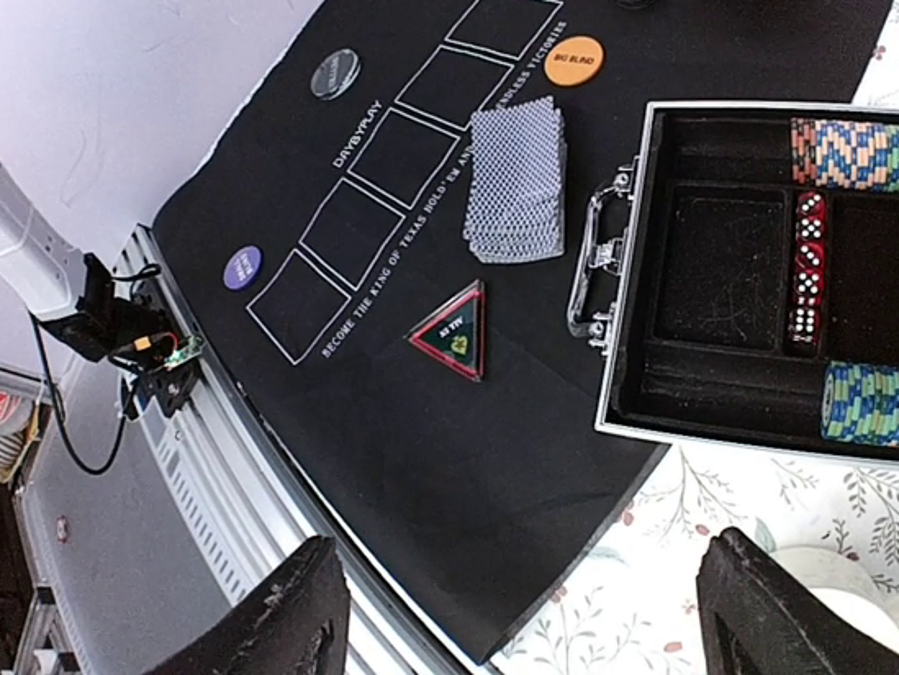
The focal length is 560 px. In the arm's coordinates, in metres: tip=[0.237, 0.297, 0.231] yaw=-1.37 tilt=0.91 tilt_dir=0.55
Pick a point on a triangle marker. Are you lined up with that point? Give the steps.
Triangle marker: pixel (449, 335)
Spot straight below the gripper: (686, 513)
Error right in the picture ≈ -0.145 m
Error up in the picture ≈ 0.124 m
Picture right, in the arm's axes = (cos(yaw), sin(yaw)) = (cos(-1.37), sin(-1.37)) = (0.199, -0.980)
Picture up, in the arm's axes = (-sin(yaw), cos(yaw)) = (0.980, 0.199)
Move = error right × picture right + error up × picture up = -0.145 × (0.199, -0.980) + 0.124 × (0.980, 0.199) = (0.093, 0.167) m
Target = tip + move = (0.237, 0.297) + (0.093, 0.167) = (0.330, 0.464) m
Distance to move = √(0.093² + 0.167²) = 0.191 m
Lined up (within 0.02 m)? 0.191 ≥ 0.02, so no
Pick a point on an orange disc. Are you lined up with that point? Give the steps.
Orange disc: pixel (575, 59)
Spot straight below the gripper: (686, 513)
Error right in the picture ≈ -0.038 m
Error up in the picture ≈ 0.330 m
Picture right, in the arm's axes = (cos(yaw), sin(yaw)) = (cos(-1.37), sin(-1.37)) = (0.199, -0.980)
Picture up, in the arm's axes = (-sin(yaw), cos(yaw)) = (0.980, 0.199)
Move = error right × picture right + error up × picture up = -0.038 × (0.199, -0.980) + 0.330 × (0.980, 0.199) = (0.316, 0.103) m
Target = tip + move = (0.237, 0.297) + (0.316, 0.103) = (0.553, 0.400) m
Distance to move = √(0.316² + 0.103²) = 0.332 m
Lined up (within 0.02 m)? 0.332 ≥ 0.02, so no
